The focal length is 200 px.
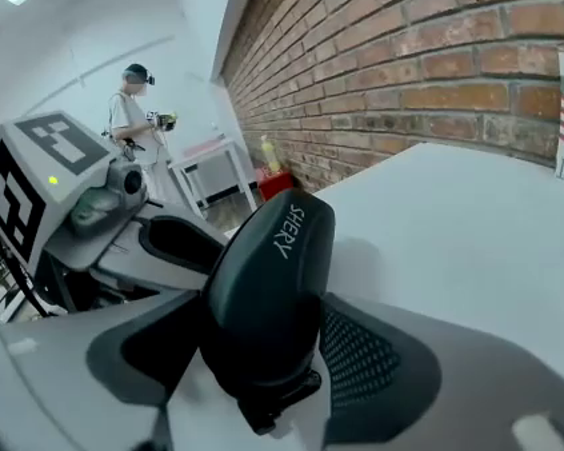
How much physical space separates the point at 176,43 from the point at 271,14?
1.908m

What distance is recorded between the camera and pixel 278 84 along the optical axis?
2.834 ft

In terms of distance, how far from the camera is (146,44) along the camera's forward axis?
4.666ft

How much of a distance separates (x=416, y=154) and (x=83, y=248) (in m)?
0.484

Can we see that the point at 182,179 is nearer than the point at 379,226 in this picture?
No

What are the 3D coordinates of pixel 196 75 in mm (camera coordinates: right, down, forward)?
(-960, -1701, 1789)

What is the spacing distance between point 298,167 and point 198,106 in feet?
5.559

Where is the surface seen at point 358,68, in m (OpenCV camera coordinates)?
(0.217, -0.413, 0.434)

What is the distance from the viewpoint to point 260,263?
0.111 meters

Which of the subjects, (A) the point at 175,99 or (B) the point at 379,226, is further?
(A) the point at 175,99

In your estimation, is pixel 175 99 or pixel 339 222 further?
pixel 175 99

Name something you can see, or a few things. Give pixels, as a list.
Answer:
- glasses case [267, 276]

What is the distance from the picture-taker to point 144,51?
1.457 metres

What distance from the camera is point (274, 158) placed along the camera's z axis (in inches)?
46.09

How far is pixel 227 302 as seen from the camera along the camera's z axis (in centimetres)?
10.0

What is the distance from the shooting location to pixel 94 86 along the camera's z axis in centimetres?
141.4

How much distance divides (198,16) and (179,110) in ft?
3.638

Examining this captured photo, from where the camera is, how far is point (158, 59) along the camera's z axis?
1.561m
